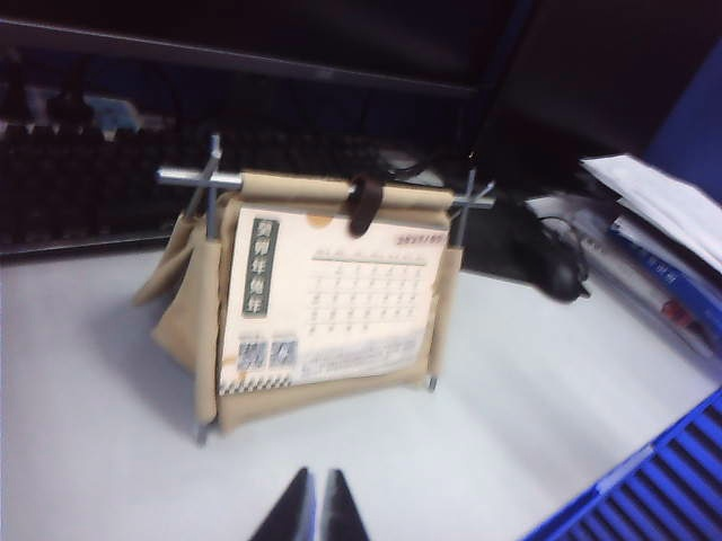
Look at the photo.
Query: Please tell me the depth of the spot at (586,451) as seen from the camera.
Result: 0.437 metres.
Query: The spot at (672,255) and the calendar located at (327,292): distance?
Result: 0.557 metres.
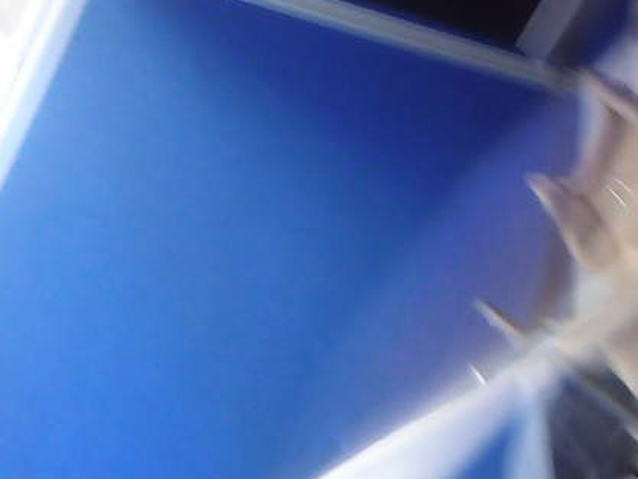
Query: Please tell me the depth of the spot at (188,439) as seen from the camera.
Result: 0.457 metres.
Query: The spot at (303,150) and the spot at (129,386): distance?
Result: 0.222 metres.
